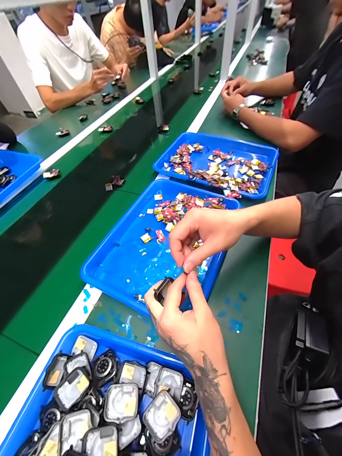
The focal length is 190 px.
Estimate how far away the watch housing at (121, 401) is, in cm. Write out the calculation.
Endpoints: (121, 383), (121, 423)
Real size ≈ 5.4 cm
Apparent size = 423 - 383 = 40 px
Distance from the camera = focal length · real size / apparent size = 190 · 5.4 / 40 = 25.6 cm
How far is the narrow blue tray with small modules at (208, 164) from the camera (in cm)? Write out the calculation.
Endpoints: (156, 160), (270, 182)
Real size ≈ 37.2 cm
Apparent size = √((270 - 156)² + (182 - 160)²) = 116 px
Distance from the camera = focal length · real size / apparent size = 190 · 37.2 / 116 = 60.9 cm
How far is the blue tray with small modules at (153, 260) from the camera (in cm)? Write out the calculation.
Endpoints: (189, 185), (137, 311)
Real size ≈ 31.6 cm
Apparent size = √((189 - 137)² + (311 - 185)²) = 136 px
Distance from the camera = focal length · real size / apparent size = 190 · 31.6 / 136 = 44.1 cm
